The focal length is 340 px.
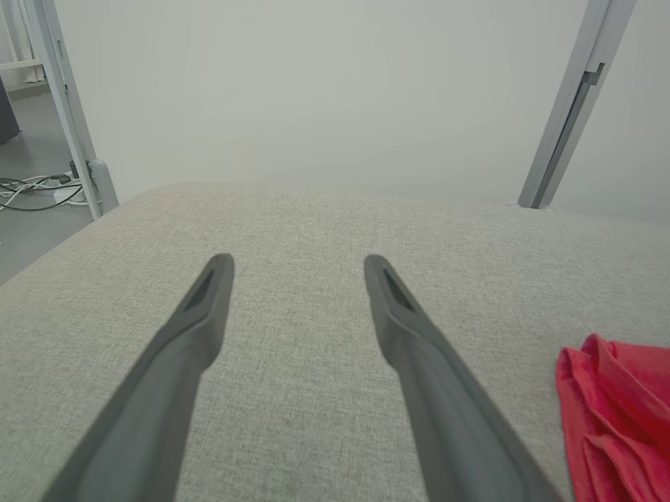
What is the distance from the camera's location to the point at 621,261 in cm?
31.1

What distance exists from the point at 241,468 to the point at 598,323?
24.2 centimetres

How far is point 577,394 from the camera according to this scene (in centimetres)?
18.6

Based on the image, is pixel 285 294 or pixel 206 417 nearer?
pixel 206 417

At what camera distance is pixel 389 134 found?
0.67 meters

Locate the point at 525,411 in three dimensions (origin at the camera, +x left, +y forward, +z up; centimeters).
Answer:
(-10.0, 18.8, -8.4)

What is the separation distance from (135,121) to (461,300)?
0.82 m

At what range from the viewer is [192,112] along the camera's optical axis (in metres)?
0.71

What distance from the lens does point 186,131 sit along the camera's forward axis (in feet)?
2.43

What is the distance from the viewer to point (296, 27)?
1.944ft

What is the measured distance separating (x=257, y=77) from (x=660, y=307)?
2.199ft

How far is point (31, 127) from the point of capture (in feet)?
6.11

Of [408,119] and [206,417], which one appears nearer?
[206,417]

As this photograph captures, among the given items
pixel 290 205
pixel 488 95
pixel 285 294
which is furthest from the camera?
pixel 488 95

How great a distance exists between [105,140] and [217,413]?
0.88 meters

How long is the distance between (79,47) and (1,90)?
149.2 cm

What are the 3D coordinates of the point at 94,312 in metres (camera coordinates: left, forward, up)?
(0.170, 0.230, -0.044)

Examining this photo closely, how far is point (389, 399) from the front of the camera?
0.19 metres

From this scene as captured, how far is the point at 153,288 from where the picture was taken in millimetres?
252

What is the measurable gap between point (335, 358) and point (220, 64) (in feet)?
2.15

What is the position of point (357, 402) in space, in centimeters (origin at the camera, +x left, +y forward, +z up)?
(-1.2, 18.6, -8.1)

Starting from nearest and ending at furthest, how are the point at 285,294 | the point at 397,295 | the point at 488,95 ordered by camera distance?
the point at 397,295
the point at 285,294
the point at 488,95
